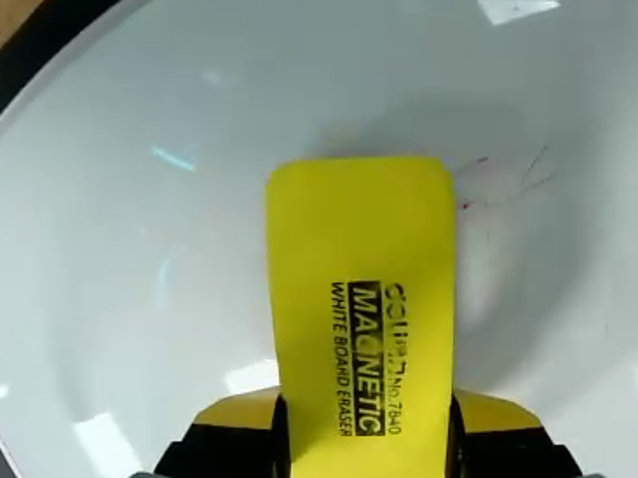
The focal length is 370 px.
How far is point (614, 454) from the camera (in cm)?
11.7
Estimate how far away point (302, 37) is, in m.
0.121
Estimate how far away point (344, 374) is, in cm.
8.8
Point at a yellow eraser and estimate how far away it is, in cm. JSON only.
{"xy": [361, 231], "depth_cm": 8.8}
